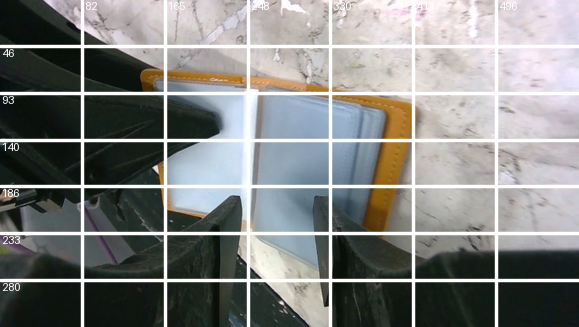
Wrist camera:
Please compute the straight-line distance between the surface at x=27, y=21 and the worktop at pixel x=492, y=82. Looks like 20.8 centimeters.
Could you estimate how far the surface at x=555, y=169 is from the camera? About 10.7 centimeters.
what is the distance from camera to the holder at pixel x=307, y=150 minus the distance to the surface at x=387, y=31 Around 2.5 centimeters, I think.
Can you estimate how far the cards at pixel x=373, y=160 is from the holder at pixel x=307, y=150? They're about 3.4 centimeters apart.
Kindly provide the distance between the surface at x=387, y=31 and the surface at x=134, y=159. It's about 14.7 centimeters.
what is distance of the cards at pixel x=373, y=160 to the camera Somewhere near 14.0 centimeters.
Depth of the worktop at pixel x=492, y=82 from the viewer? It's roughly 11.2 centimeters from the lens.
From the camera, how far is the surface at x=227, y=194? Around 19.0 centimeters.
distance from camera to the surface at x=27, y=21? About 14.0 centimeters from the camera.
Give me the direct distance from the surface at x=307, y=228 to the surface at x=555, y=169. Approximately 11.2 centimeters.
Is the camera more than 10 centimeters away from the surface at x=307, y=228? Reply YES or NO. YES.
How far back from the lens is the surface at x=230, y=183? 18.6 centimeters, roughly.
